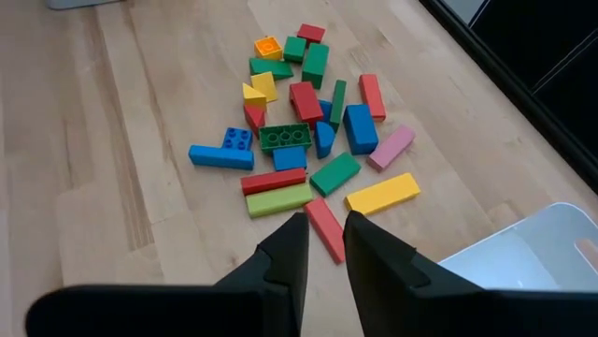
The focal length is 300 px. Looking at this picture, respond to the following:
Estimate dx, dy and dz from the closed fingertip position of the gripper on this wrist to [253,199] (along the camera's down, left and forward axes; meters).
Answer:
(0.016, 0.064, 0.238)

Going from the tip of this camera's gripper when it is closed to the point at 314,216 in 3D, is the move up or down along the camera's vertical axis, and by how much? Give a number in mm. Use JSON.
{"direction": "down", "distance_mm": 35}

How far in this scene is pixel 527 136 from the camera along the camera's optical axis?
434mm

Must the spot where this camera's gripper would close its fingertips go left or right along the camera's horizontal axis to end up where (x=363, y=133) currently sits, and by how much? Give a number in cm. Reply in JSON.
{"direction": "right", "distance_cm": 6.8}

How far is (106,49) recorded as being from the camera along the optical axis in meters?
0.456

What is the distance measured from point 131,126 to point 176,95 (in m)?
0.074

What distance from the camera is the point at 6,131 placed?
1.257 feet

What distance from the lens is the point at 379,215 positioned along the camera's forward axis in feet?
1.197

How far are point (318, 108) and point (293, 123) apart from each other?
43 mm

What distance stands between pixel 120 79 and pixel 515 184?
1.861 feet

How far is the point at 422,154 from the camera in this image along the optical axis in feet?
1.338

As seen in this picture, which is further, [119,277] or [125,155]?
[125,155]

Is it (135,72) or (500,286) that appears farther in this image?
(135,72)

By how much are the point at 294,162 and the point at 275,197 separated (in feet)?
0.163

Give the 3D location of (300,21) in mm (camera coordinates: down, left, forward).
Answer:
(-254, 0, 513)

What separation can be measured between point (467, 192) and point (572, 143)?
0.174m

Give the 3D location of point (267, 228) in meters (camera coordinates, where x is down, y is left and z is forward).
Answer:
(0.068, 0.038, 0.349)

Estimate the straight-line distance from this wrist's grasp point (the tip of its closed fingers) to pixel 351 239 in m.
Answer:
0.016

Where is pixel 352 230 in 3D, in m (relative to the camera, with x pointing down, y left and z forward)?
(0.019, -0.016, 0.092)

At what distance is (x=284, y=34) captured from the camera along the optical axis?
49.5 centimetres

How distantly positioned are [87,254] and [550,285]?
515 millimetres

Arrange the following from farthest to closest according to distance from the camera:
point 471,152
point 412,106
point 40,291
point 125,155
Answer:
point 412,106 → point 471,152 → point 125,155 → point 40,291

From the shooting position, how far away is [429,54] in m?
0.495

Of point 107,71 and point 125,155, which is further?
point 107,71

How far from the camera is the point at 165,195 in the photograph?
1.177ft

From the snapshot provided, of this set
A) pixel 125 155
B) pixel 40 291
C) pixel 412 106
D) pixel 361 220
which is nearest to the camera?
pixel 361 220

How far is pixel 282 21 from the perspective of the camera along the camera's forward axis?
509mm
